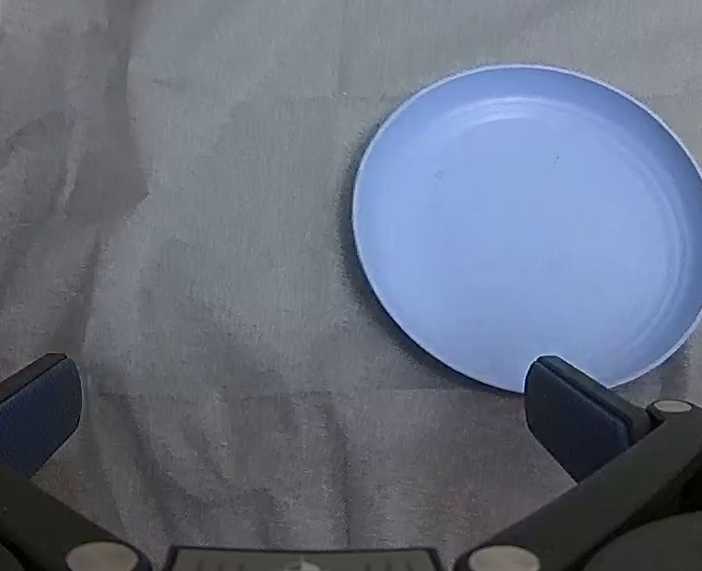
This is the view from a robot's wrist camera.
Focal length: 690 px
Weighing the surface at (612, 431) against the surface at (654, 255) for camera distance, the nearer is the surface at (612, 431).
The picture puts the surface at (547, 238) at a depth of 36 cm.
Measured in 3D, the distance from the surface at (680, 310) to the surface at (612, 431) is 26 cm.
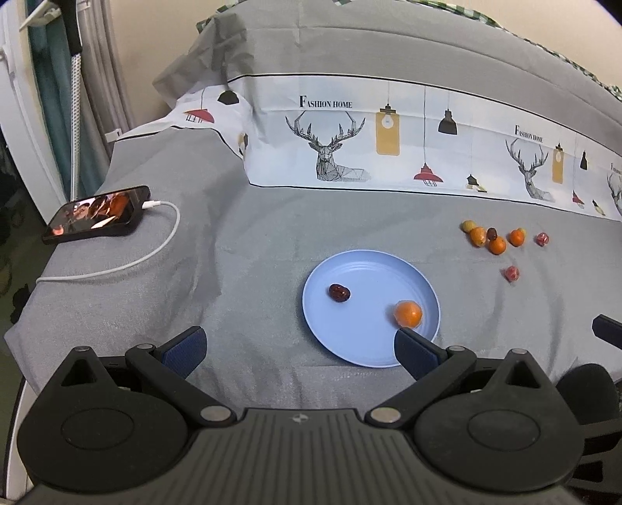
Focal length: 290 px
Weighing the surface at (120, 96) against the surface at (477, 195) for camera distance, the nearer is the surface at (477, 195).
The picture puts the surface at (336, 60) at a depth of 56 cm.
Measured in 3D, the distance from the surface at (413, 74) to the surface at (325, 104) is 24 cm.
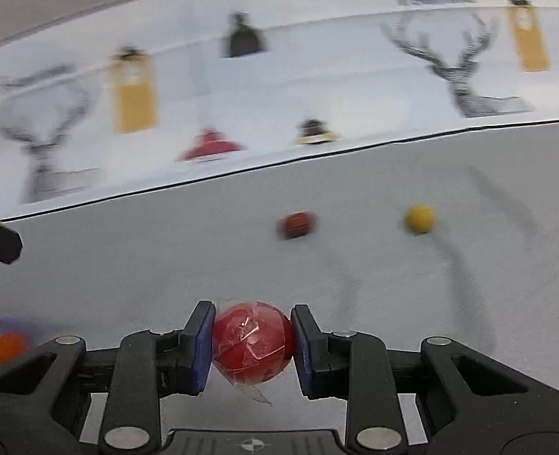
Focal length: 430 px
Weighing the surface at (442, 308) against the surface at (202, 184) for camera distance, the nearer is the surface at (442, 308).
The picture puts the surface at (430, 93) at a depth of 56 cm.
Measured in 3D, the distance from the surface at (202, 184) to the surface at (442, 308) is 31 cm.
